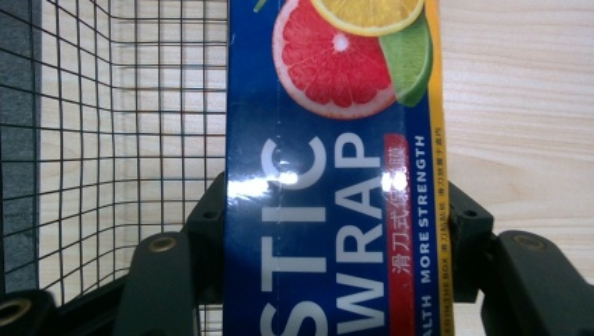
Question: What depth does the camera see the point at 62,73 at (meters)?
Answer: 0.169 meters

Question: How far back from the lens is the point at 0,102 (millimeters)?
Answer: 833 millimeters

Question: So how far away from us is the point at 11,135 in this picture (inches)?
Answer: 33.2 inches

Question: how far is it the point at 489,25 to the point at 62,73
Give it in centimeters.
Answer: 25.0 centimeters

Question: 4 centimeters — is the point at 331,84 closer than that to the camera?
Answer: no

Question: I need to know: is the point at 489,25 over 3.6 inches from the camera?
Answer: yes

